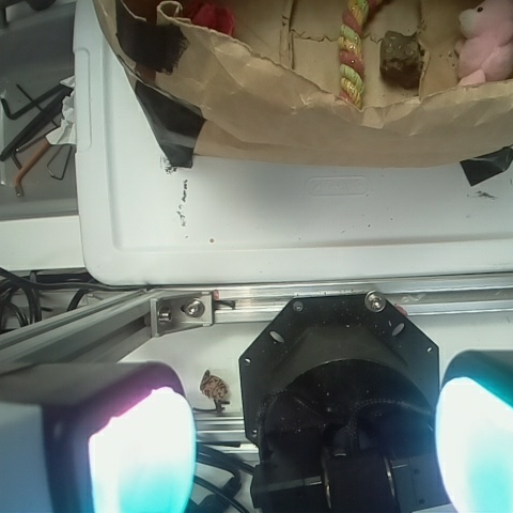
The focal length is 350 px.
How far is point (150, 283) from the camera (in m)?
0.297
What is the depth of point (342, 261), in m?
0.294
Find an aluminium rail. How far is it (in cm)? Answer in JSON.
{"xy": [262, 304], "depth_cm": 30.0}
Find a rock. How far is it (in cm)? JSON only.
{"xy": [402, 57], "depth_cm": 26.1}
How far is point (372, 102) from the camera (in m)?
0.290
